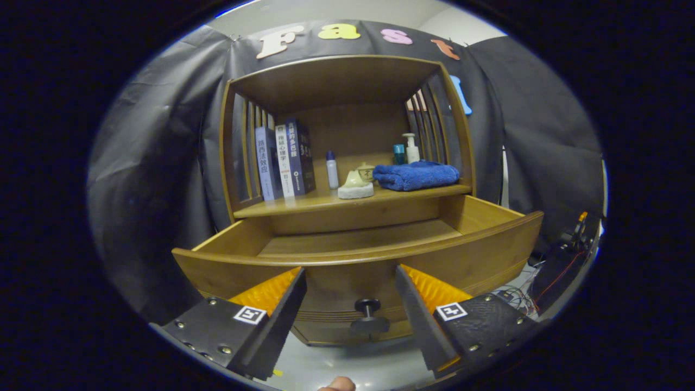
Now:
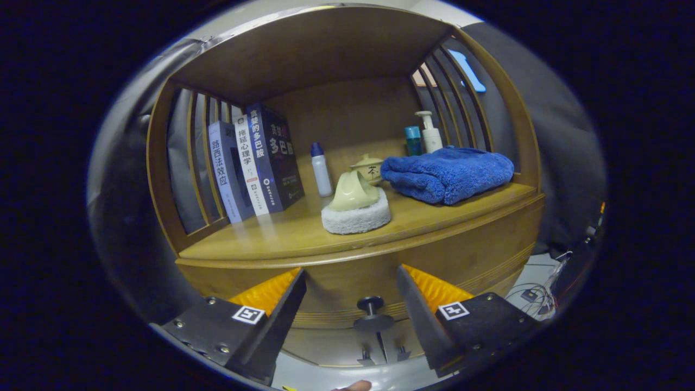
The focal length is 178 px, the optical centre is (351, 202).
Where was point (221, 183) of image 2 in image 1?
[262, 171]
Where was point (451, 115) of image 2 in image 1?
[427, 136]
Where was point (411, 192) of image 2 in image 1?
[387, 185]
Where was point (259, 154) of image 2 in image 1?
[293, 154]
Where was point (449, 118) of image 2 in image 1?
[426, 137]
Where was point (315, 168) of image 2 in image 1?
[329, 169]
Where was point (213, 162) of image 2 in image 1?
[257, 155]
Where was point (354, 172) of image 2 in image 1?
[355, 171]
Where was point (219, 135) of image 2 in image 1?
[264, 137]
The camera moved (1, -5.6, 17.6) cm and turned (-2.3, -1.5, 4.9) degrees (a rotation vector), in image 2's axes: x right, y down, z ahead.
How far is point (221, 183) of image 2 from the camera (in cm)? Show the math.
Same point in image 1: (262, 171)
Lens distortion: too large to triangulate
Depth by eye ≈ 28.9 cm
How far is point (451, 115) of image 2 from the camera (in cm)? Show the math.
Same point in image 1: (427, 136)
Lens distortion: too large to triangulate
Depth by eye ≈ 30.4 cm
